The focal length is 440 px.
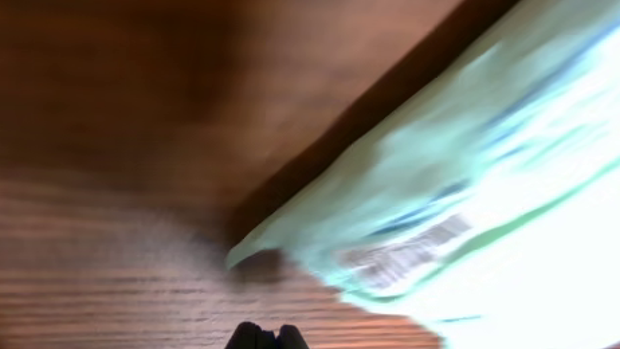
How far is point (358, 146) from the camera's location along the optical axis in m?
0.079

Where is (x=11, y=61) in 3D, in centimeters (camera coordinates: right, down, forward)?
(-4.6, -1.8, 6.3)

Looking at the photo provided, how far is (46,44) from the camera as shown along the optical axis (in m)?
0.063

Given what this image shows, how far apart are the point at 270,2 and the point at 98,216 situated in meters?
0.052

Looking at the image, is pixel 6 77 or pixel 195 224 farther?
pixel 195 224

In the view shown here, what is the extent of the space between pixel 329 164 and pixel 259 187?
1.4 centimetres

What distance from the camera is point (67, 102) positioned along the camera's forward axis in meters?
0.068

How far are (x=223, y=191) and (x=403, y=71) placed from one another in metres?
0.039

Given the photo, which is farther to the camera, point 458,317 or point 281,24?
point 458,317

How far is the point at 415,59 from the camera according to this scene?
0.077 metres

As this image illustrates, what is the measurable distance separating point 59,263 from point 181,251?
2.6cm

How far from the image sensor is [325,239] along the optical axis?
0.274 ft

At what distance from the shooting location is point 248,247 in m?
0.090

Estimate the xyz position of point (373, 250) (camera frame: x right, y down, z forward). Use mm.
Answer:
(12, 14, 84)

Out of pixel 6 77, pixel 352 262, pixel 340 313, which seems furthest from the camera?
pixel 340 313

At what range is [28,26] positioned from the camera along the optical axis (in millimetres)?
61

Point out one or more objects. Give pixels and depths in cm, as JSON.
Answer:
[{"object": "barcode strip", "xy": [407, 251], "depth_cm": 8.4}, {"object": "green packet", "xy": [507, 191], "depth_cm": 7.8}]

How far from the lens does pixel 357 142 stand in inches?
3.15
